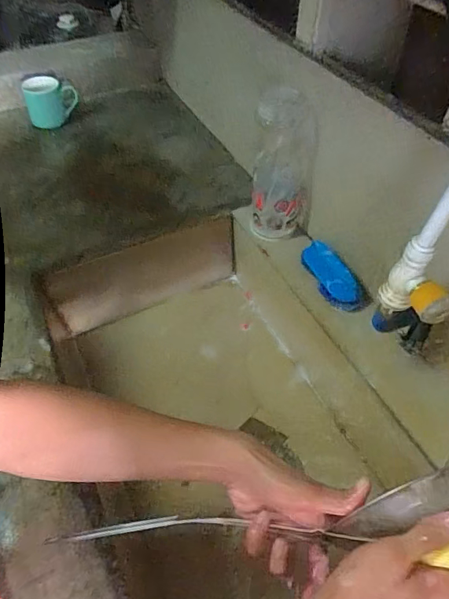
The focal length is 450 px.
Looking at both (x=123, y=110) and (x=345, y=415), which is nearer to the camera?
(x=345, y=415)

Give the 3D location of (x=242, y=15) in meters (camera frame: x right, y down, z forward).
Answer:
(0.031, -0.475, 0.753)

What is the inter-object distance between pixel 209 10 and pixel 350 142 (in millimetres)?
468

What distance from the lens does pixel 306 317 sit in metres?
0.856

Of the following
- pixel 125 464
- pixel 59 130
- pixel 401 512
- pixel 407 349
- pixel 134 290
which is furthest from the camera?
pixel 59 130

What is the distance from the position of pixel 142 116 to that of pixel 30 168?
0.921ft

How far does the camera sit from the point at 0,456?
1.300 ft

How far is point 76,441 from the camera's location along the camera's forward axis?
1.342 feet

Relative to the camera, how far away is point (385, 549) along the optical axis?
35.7 centimetres

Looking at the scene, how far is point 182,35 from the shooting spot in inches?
40.28

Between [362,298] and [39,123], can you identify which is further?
[39,123]

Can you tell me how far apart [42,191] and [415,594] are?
90.7 cm

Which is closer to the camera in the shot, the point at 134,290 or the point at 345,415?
the point at 345,415

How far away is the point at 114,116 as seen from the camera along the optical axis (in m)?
1.052

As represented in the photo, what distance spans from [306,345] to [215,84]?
25.32 inches

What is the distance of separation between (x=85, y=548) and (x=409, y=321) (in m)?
0.462

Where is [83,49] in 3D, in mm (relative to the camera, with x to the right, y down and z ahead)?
(-362, -638, 1147)

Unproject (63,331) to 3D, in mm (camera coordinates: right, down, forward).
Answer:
(-311, 61, 867)

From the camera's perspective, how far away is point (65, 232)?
0.829 meters

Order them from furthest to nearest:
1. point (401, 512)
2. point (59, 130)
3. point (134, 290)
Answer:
point (59, 130)
point (134, 290)
point (401, 512)

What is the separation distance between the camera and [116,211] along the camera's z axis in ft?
2.868

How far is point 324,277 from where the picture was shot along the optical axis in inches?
28.63

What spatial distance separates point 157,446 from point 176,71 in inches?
39.78
